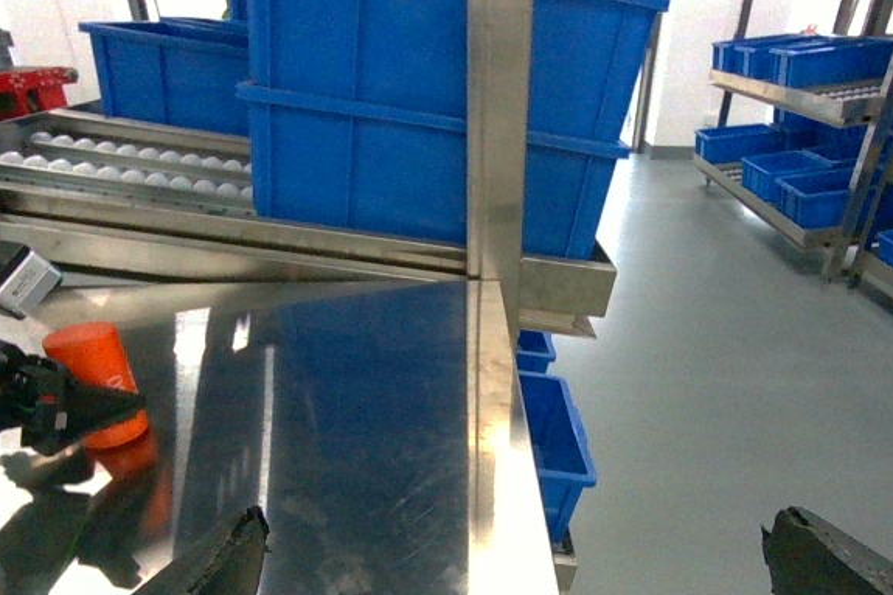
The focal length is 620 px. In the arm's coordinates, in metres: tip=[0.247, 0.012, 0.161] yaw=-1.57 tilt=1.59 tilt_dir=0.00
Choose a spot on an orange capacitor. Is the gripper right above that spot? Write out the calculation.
Orange capacitor: at (92, 351)
Going straight down, the gripper lands: below the image
Error right in the image ≈ -0.263 m
Error up in the image ≈ 0.293 m
Image right, in the arm's axes = (cos(yaw), sin(yaw)) = (cos(-1.57), sin(-1.57)) = (0.001, -1.000)
Image up, in the arm's axes = (-sin(yaw), cos(yaw)) = (1.000, 0.001)
Move = error right * image right + error up * image up = -0.263 * (0.001, -1.000) + 0.293 * (1.000, 0.001) = (0.293, 0.263) m
Target = tip + move = (0.247, 0.012) + (0.293, 0.263) = (0.540, 0.275) m
Distance to move = sqrt(0.293^2 + 0.263^2) = 0.394 m
Lined up (within 0.02 m)? 0.394 >= 0.02, so no
